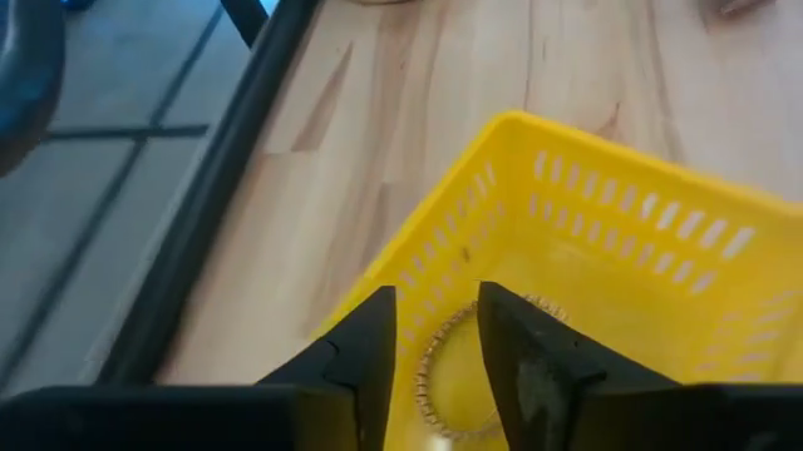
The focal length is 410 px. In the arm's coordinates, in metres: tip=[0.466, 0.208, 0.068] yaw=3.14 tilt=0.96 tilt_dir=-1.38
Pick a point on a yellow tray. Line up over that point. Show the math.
Yellow tray: at (653, 238)
Going straight down, the gripper lands at: (475, 367)
Offset right in the image ~ 0.073 m
Offset up in the image ~ 0.036 m
Image right, in the arm's axes = (cos(yaw), sin(yaw)) = (cos(3.14), sin(3.14)) = (-1.000, 0.002)
Image up, in the arm's axes = (-sin(yaw), cos(yaw)) = (-0.002, -1.000)
Move = offset right * image right + offset up * image up = 0.073 * (-1.000, 0.002) + 0.036 * (-0.002, -1.000) = (-0.073, -0.036) m
Target = tip + move = (0.466, 0.208) + (-0.073, -0.036) = (0.393, 0.172) m
Distance to move = sqrt((-0.073)**2 + (-0.036)**2) = 0.081 m
Already lined up (within 0.02 m)? 0.081 >= 0.02, so no
